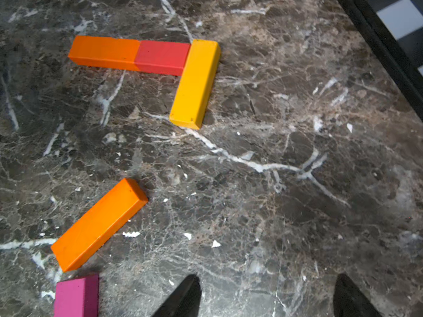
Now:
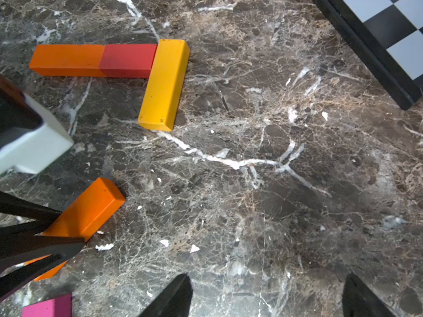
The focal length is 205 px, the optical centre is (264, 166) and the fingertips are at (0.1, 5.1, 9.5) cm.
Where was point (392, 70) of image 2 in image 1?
[421, 89]
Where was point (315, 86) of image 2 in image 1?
[341, 97]
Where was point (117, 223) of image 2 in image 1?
[144, 213]
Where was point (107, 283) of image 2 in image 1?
[132, 268]
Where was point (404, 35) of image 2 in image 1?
out of view
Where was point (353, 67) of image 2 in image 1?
[381, 82]
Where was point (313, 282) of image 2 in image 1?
[328, 287]
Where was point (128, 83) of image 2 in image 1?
[159, 79]
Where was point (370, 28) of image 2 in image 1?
[402, 45]
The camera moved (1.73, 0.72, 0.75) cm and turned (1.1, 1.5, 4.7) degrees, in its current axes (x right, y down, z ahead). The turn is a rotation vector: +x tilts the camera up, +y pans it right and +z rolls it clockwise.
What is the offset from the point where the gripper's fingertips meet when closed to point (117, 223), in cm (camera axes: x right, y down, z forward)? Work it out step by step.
Same point in image 1: (144, 213)
Lens distortion: small
Without the rotation = (144, 213) rotated by (-1.1, -1.5, -4.7) degrees = (141, 228)
Parallax in x = 141 - 117 = 24 px
Pixels from centre = 141 - 264 = -123 px
Depth = (focal length * move right - pixels from centre * move ahead) / parallax = (205 * 1.73 - (-123) * 0.75) / 24 = (354.65 - (-92.25)) / 24 = 446.9 / 24 = 18.6 cm
Right of the camera ≈ -13.4 cm
Down from the camera ≈ 4.9 cm
From the fingertips = (right, down, depth) - fingertips = (-13.4, 4.9, 18.6) - (0.1, 5.1, 9.5) = (-13.5, -0.2, 9.1) cm
If I closed now, would that point be between the fingertips? no
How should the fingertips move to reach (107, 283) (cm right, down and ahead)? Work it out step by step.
Same point in image 1: (132, 268)
Lens distortion: small
Without the rotation = (132, 268) rotated by (-1.1, -1.5, -4.7) degrees = (132, 286)
Parallax in x = 132 - 107 = 25 px
Pixels from centre = 132 - 264 = -132 px
Depth = (focal length * move right - pixels from centre * move ahead) / parallax = (205 * 1.73 - (-132) * 0.75) / 25 = (354.65 - (-99)) / 25 = 453.65 / 25 = 18.1 cm
Right of the camera ≈ -13.9 cm
Down from the camera ≈ 9.7 cm
From the fingertips = (right, down, depth) - fingertips = (-13.9, 9.7, 18.1) - (0.1, 5.1, 9.5) = (-14.0, 4.6, 8.6) cm
If I closed now, would that point be between the fingertips? no
